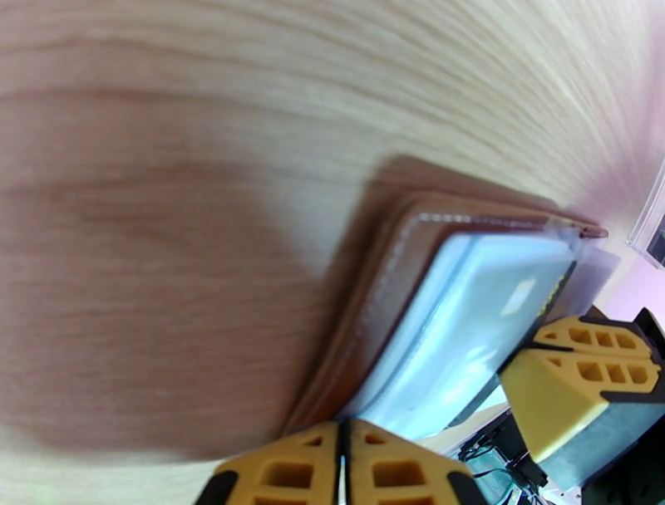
Input: I want the one farther from the camera, the spot at [64, 113] or the spot at [613, 407].
Output: the spot at [613, 407]
Input: I want the one farther from the camera, the spot at [401, 426] or the spot at [435, 226].
Output: the spot at [401, 426]
Input: I want the one farther from the camera, the spot at [375, 473] or the spot at [616, 244].
Output: the spot at [616, 244]
Input: Estimate the camera's range to the spot at [458, 258].
Output: 6.4cm
